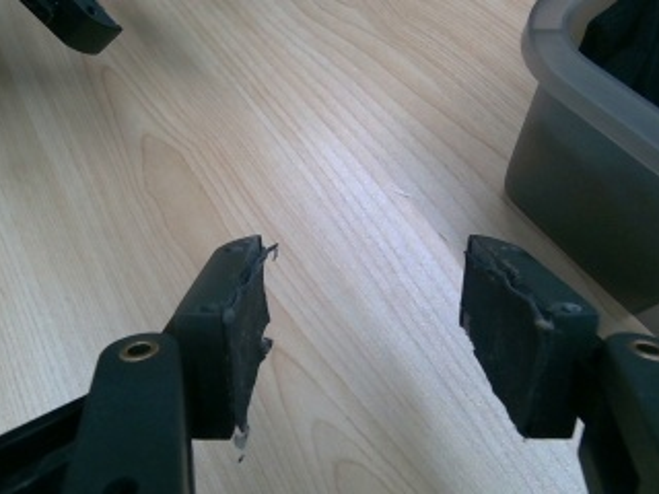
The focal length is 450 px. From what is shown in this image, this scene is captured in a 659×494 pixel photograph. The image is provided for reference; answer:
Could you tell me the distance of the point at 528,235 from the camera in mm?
180

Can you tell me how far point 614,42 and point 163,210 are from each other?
181 millimetres

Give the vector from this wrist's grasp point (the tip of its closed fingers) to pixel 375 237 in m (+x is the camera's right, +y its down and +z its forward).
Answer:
(0.011, -0.010, 0.074)

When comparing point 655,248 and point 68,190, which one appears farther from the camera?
point 68,190

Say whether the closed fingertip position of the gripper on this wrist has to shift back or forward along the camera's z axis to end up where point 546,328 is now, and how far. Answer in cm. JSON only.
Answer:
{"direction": "back", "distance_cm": 4.2}

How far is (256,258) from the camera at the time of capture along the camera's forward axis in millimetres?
94

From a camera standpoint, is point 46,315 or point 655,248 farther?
point 46,315

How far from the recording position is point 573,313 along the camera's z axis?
2.75 inches

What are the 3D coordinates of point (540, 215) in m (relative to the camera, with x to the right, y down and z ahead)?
(0.082, -0.012, 0.173)

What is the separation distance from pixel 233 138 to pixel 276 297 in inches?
3.31

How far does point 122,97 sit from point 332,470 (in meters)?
0.207

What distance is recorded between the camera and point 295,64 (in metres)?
0.231

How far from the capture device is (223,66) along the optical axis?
236 mm

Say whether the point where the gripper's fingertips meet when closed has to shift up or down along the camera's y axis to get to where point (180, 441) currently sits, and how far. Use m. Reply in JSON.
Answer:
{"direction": "down", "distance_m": 0.017}

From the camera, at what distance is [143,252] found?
0.196m

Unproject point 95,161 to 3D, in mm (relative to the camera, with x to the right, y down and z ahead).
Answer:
(-115, -42, 219)

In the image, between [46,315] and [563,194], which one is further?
[46,315]

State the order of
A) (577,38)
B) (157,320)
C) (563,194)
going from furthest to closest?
(157,320), (563,194), (577,38)

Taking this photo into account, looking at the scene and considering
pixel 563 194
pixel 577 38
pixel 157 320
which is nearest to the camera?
pixel 577 38

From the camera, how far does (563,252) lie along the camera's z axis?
17.5cm

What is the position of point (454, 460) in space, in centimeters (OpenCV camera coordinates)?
(4.2, 7.2, 15.0)

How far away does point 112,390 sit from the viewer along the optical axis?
6.1cm

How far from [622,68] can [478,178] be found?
6.8 centimetres

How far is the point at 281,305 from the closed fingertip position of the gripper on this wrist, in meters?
0.074

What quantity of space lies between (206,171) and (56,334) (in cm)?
9.4

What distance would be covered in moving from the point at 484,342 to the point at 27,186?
225 mm

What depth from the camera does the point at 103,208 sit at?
0.207 metres
